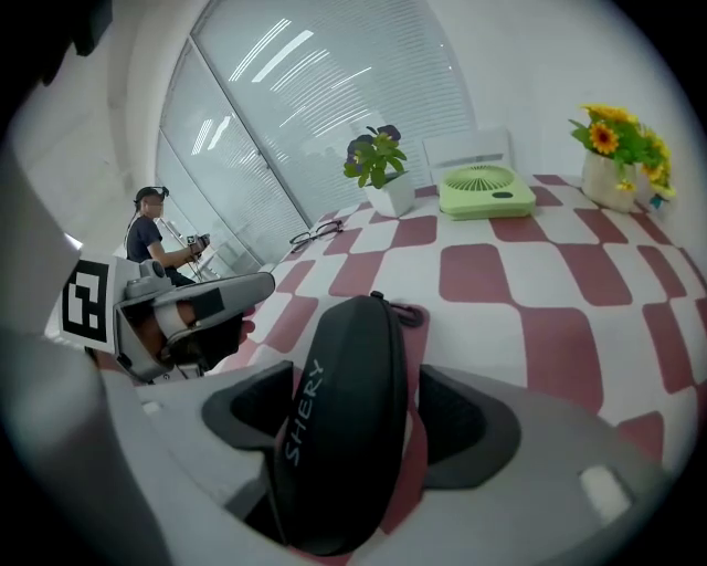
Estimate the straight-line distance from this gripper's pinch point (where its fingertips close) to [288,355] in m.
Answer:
0.096

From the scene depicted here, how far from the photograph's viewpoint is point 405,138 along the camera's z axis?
572 mm

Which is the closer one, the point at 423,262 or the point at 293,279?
the point at 423,262

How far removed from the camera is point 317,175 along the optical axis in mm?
843

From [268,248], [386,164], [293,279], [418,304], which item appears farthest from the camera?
[268,248]

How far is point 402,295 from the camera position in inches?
6.40

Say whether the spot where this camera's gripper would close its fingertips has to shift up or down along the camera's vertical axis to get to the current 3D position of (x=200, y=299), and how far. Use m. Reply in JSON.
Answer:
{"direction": "up", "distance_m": 0.042}

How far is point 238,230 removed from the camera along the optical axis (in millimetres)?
1517

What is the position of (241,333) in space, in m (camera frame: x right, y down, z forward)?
(-0.132, 0.057, 0.167)

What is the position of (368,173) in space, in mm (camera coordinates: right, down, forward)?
(20, -176, 236)

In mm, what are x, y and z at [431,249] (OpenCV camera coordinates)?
(92, -42, 190)

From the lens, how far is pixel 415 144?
0.577m

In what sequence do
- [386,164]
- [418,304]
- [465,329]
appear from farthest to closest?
[386,164] > [418,304] > [465,329]

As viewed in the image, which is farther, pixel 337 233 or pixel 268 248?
pixel 268 248

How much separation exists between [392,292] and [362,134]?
82.0 cm

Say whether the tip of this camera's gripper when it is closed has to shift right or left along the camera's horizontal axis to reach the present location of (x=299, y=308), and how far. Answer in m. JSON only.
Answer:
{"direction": "left", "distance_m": 0.069}

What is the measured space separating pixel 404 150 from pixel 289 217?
2.922ft

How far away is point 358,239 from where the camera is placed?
0.286 m

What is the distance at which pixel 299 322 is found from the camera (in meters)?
0.201

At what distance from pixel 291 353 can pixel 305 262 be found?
0.188 metres

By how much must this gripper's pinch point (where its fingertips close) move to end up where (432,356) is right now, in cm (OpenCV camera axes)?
(6.4, 0.1, 0.5)

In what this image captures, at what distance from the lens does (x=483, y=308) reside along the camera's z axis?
116 millimetres

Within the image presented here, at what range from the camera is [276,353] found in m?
0.180

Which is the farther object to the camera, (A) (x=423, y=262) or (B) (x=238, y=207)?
(B) (x=238, y=207)

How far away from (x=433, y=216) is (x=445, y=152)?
55.6 centimetres

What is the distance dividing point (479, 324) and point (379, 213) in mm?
286

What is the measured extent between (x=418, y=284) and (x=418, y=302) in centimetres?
2.2
